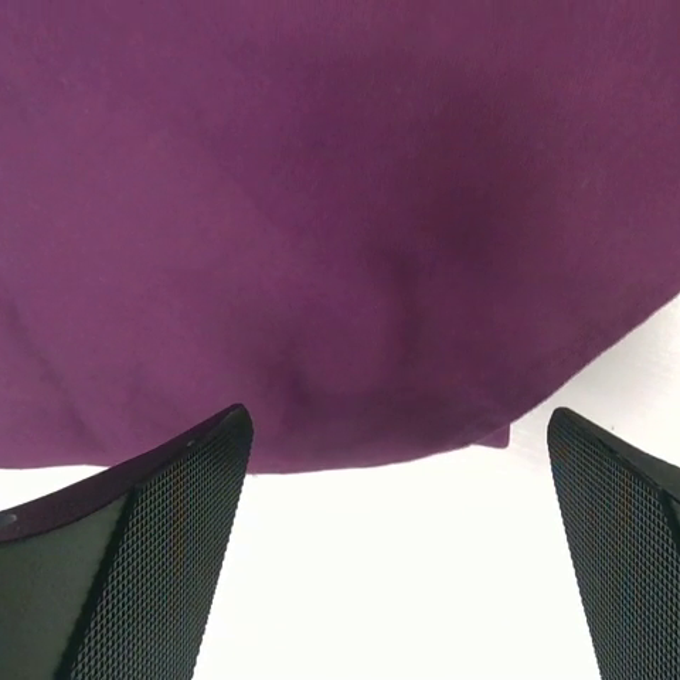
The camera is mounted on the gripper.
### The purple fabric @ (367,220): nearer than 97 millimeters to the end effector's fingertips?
Yes

